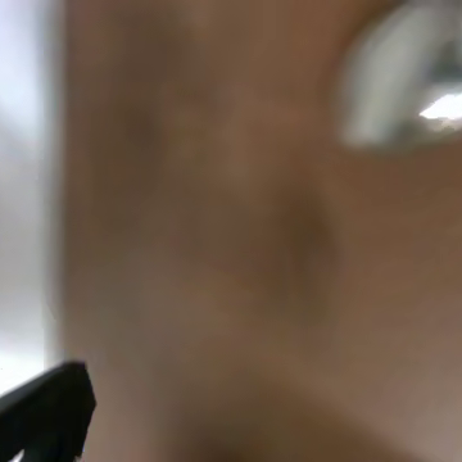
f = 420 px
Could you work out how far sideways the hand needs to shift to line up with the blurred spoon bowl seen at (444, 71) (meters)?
0.052 m right.
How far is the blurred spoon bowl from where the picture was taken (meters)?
0.137 m.
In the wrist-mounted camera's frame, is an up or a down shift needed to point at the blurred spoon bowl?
Up.
